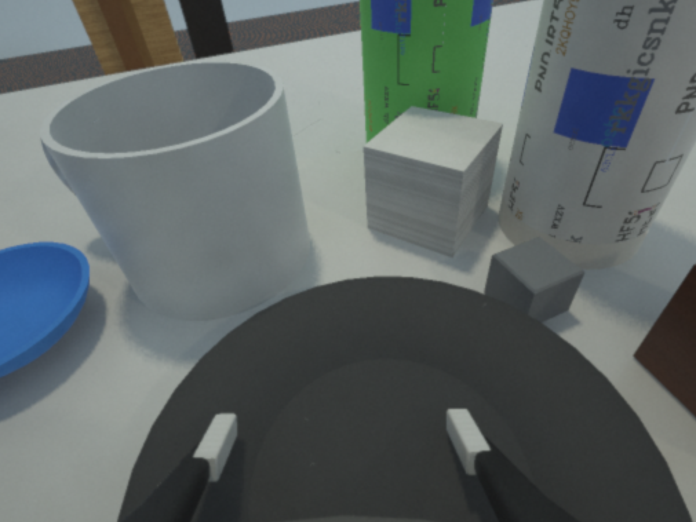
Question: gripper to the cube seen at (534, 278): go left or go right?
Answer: right

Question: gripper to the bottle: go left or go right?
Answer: right

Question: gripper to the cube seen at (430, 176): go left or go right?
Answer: right

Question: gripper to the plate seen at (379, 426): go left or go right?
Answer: right

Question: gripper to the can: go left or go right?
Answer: right

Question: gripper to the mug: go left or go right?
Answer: left

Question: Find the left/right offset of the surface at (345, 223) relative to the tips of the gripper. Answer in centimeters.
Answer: right: 0.3 cm

